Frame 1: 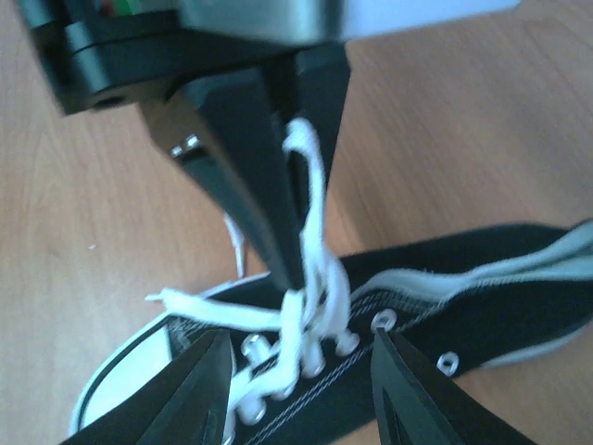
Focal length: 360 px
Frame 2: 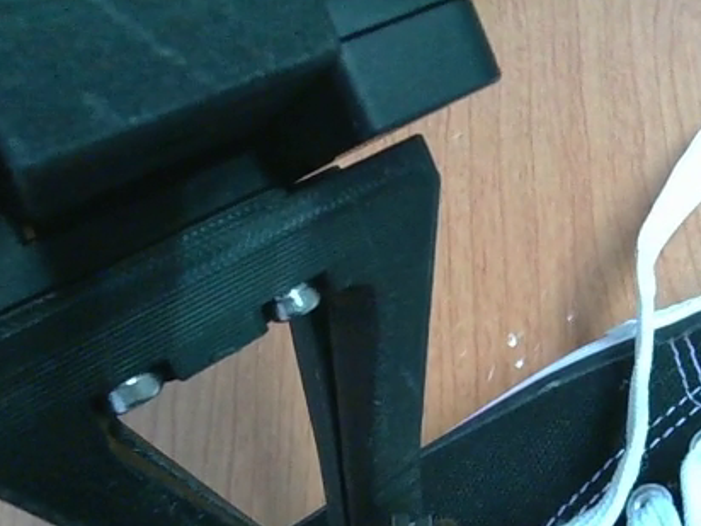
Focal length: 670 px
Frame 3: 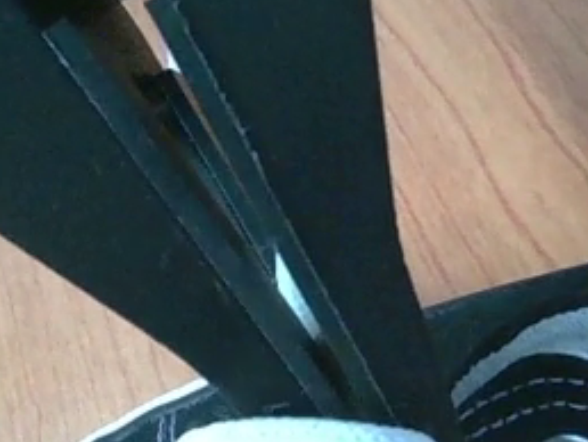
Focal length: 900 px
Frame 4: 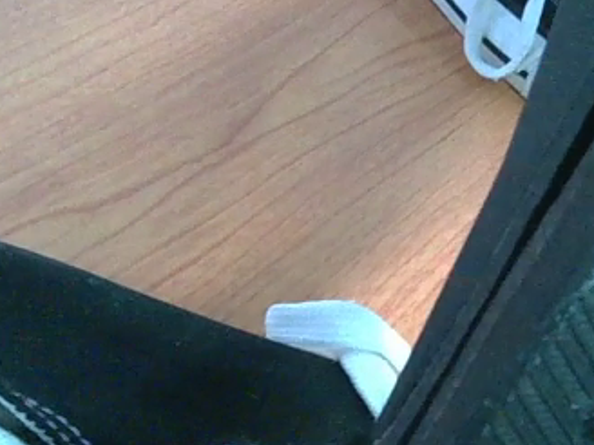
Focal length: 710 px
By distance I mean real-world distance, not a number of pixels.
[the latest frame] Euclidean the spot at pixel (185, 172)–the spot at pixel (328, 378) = 0.091m
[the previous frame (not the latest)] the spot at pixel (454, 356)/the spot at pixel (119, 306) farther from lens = the spot at pixel (454, 356)
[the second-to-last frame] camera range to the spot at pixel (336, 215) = 0.081m
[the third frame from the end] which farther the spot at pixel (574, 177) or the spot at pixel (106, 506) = the spot at pixel (574, 177)
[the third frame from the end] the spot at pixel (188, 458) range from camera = 0.198m
